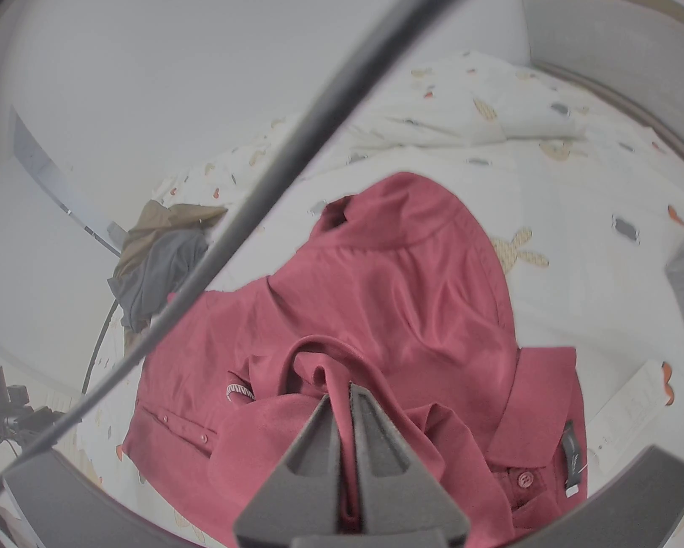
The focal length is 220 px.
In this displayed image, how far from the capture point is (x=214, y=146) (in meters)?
0.927

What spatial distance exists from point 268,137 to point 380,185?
2.175 feet

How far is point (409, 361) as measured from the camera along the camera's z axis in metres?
0.177

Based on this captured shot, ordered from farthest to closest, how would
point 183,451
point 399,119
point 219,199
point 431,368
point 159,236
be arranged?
point 219,199, point 159,236, point 399,119, point 183,451, point 431,368

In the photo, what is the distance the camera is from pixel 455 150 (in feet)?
1.063

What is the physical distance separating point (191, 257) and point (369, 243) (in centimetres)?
48.7

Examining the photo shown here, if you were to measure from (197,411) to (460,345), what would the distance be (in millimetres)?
339

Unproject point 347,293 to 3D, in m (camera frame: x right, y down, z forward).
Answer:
(0.004, 0.018, 0.195)

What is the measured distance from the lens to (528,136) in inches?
10.26

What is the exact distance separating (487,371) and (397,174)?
0.637 feet

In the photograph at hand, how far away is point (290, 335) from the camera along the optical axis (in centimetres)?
21.5

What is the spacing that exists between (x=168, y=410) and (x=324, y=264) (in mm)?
349

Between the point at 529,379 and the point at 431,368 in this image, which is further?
the point at 431,368

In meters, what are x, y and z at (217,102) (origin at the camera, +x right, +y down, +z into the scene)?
(-0.561, -0.763, 0.751)

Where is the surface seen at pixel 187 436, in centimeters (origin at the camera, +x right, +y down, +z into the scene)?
(-21.7, 22.1, 21.9)

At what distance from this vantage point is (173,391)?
0.901 ft

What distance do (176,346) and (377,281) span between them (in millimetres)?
380

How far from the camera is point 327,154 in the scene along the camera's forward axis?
1.484ft

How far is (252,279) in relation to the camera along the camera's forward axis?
35.1 centimetres

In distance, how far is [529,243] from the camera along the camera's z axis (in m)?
0.190

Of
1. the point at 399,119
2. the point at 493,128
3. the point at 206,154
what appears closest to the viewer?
the point at 493,128

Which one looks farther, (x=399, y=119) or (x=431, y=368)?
(x=399, y=119)

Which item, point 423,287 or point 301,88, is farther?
point 301,88
